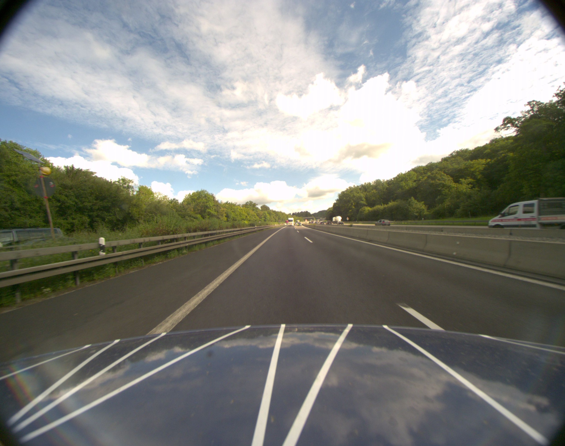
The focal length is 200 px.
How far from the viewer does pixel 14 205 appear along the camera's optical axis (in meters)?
19.0

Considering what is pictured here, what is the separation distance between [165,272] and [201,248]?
709 centimetres

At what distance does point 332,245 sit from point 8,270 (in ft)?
44.5

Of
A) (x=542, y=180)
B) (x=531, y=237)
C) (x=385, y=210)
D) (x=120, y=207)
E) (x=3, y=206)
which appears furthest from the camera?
(x=385, y=210)

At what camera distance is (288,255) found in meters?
10.4

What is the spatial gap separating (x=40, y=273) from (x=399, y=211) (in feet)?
254

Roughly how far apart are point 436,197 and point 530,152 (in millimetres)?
31119

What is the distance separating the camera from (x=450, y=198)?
53.9m

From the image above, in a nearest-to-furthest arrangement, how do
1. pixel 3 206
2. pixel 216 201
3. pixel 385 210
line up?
pixel 3 206 → pixel 216 201 → pixel 385 210

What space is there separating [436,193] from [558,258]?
7451 cm

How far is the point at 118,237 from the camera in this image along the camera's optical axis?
947cm

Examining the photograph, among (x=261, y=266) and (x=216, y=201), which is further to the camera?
(x=216, y=201)

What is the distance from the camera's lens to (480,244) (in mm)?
6835

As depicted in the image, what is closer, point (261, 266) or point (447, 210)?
point (261, 266)

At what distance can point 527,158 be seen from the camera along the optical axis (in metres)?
34.4

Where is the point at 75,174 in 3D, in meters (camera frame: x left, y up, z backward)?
(26.92, 6.52, -25.70)

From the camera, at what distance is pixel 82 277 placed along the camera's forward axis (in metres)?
6.28

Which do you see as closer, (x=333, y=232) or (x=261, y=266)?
(x=261, y=266)

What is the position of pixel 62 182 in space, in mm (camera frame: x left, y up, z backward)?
(25909, 4993, -23272)

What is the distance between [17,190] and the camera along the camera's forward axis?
19.4 m

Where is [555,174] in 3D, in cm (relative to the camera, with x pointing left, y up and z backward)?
(-4171, 770, -3039)

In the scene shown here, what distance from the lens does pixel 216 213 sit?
209ft

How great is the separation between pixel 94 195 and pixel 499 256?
4083 cm
